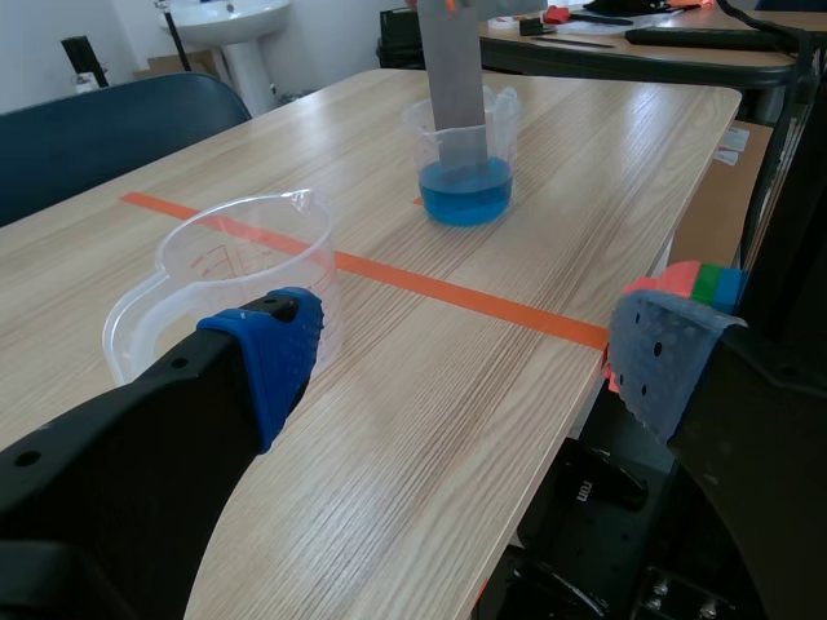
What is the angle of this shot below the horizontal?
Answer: About 37°
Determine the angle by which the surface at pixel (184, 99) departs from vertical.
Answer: About 40°
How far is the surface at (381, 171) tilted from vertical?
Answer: About 90°
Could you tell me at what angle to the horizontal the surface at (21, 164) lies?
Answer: About 56°
